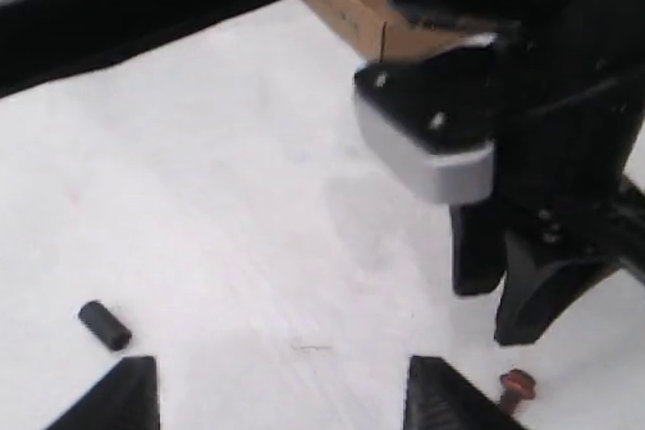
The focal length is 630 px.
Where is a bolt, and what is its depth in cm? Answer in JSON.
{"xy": [518, 384], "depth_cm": 35.0}
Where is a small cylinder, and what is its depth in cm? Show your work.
Pixel: (94, 315)
Opposite edges: (84, 306), (125, 345)
Size in the image = √((125 - 84)² + (345 - 306)²) = 57 px
Real size ≈ 3.8 cm
Distance from the camera = focal length · real size / size in the image = 630 · 3.8 / 57 = 42.0 cm
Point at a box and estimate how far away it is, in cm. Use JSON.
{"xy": [375, 33], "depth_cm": 52.0}
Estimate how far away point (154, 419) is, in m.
0.114
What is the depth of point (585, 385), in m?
0.363
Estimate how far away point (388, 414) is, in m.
0.363
